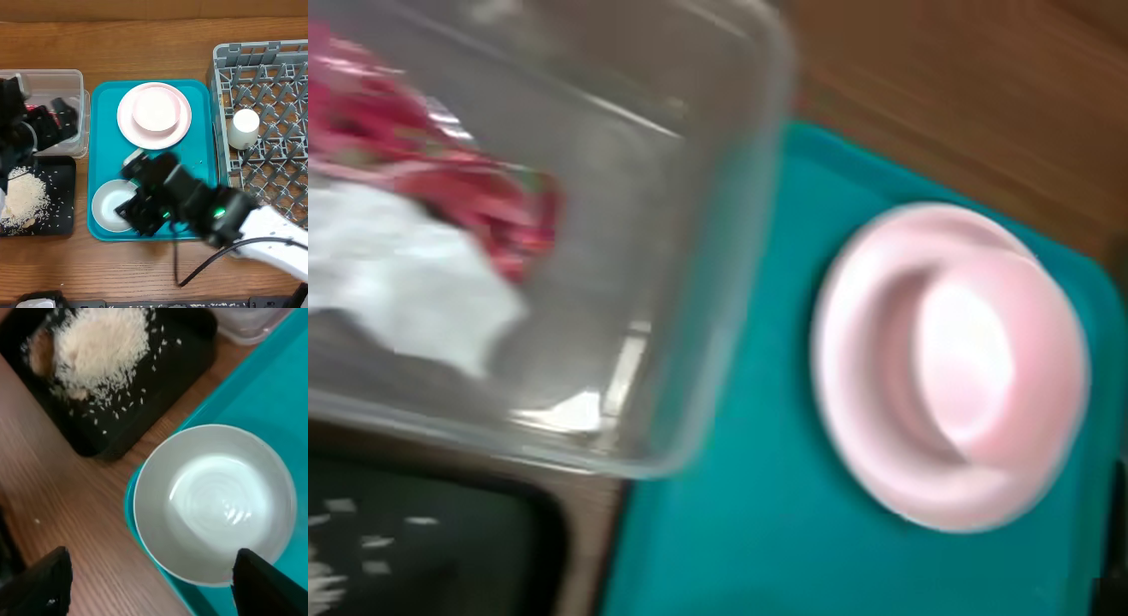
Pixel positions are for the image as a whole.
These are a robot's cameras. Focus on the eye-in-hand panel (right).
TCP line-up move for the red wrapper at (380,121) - left 15.0 centimeters, then up 4.7 centimeters
